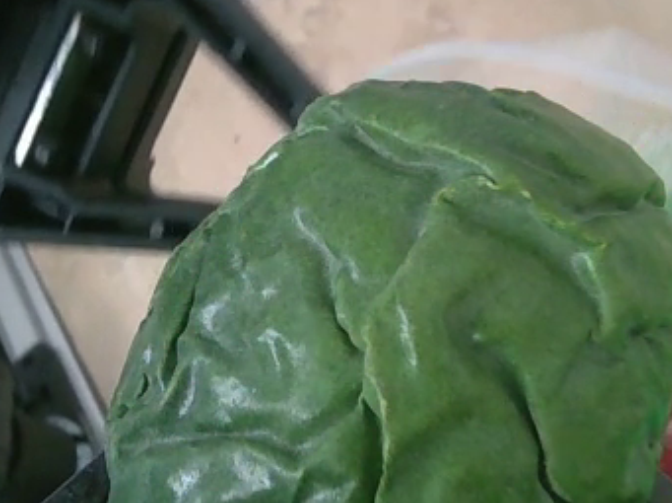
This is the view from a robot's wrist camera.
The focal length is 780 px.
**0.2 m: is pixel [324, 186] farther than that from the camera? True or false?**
false

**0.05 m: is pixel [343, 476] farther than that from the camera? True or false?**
true

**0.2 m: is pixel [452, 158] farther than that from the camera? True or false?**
false

